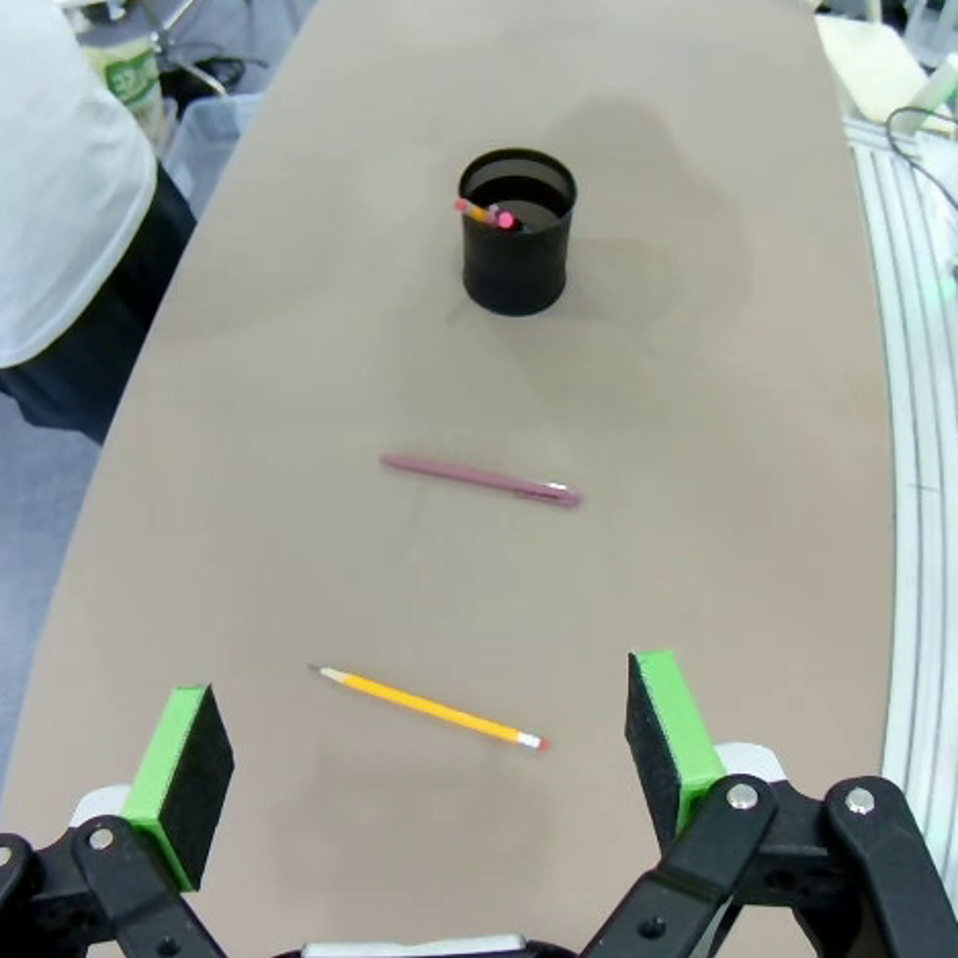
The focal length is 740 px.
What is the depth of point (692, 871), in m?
0.08
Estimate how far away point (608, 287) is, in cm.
56.3
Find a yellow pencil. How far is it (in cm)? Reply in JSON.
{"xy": [351, 680], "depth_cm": 46.6}
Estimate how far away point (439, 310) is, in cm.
56.9
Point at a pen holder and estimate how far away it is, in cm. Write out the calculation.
Position in the image: (514, 273)
Endpoints: (463, 232), (568, 232)
Span in the image = 568 - 463 = 105 px
Actual span ≈ 7.2 cm
Distance from the camera = focal length · actual span / span in the image = 740 · 7.2 / 105 = 50.7 cm
